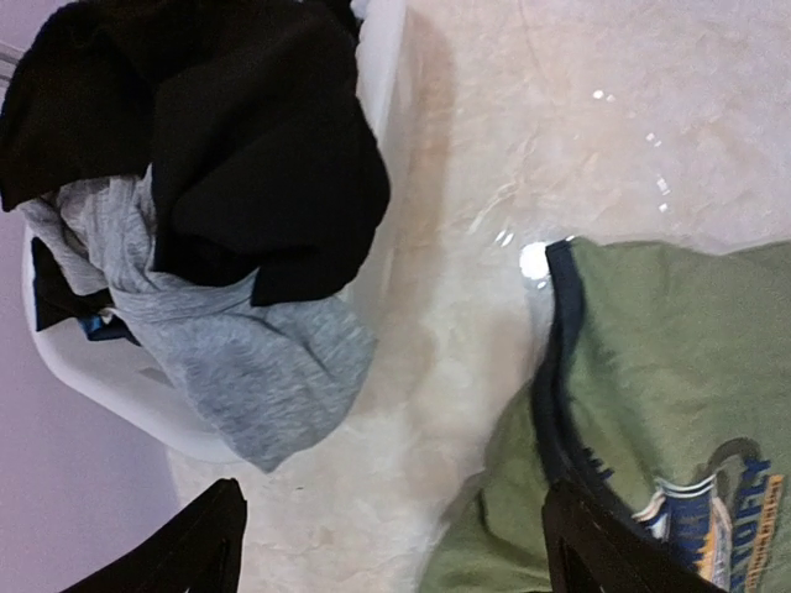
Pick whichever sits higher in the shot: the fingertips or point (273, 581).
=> the fingertips
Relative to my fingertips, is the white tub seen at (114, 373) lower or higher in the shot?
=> higher
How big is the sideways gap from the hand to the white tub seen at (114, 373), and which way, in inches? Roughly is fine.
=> left 7
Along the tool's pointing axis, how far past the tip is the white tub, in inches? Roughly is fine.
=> 5
